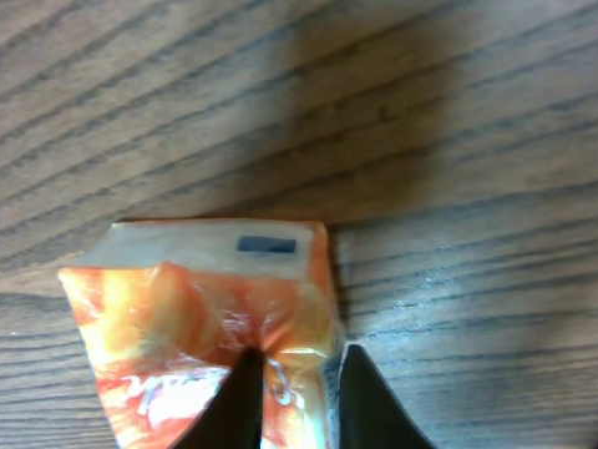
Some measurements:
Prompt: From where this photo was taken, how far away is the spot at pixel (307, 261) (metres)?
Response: The spot at pixel (307, 261) is at a depth of 0.085 metres.

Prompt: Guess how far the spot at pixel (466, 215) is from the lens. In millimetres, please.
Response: The depth of the spot at pixel (466, 215) is 86 millimetres.

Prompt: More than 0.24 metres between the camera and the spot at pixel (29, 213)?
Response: no

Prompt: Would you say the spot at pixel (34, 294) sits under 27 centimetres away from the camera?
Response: yes

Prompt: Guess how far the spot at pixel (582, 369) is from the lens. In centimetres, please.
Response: The spot at pixel (582, 369) lies at roughly 9.8 centimetres from the camera.

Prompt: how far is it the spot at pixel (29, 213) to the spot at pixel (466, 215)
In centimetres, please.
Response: The distance from the spot at pixel (29, 213) to the spot at pixel (466, 215) is 10.6 centimetres.

